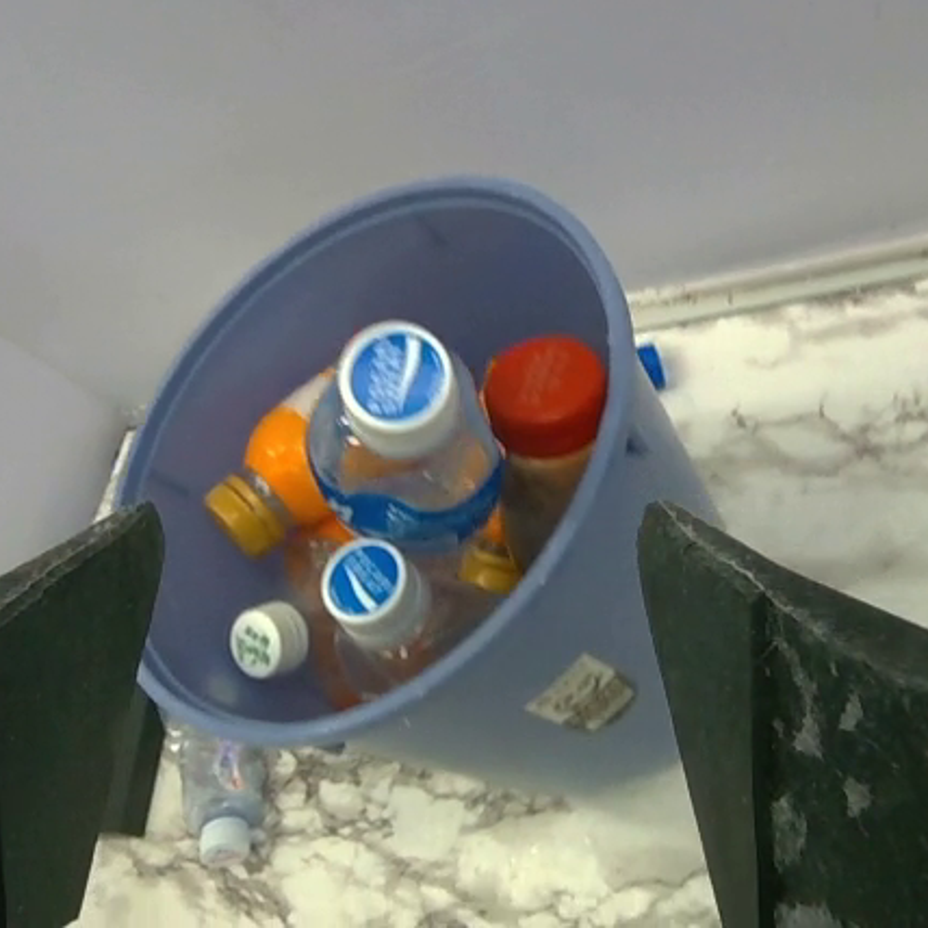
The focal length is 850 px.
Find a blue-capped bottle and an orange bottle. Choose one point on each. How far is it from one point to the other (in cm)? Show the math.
Blue-capped bottle: pixel (402, 445), depth ≈ 22.2 cm
Orange bottle: pixel (265, 499), depth ≈ 40.1 cm
Offset in the image plane ≈ 7.7 cm
Depth offset = 40.1 - 22.2 = 17.9 cm
Total distance = sqrt(offset in the image plane^2 + depth offset^2) = sqrt(7.7^2 + 17.9^2) = 19.5 cm
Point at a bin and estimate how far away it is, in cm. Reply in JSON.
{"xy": [549, 705], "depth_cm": 31.6}
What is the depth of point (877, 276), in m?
0.549
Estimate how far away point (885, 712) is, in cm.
6.8
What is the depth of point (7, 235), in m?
0.724
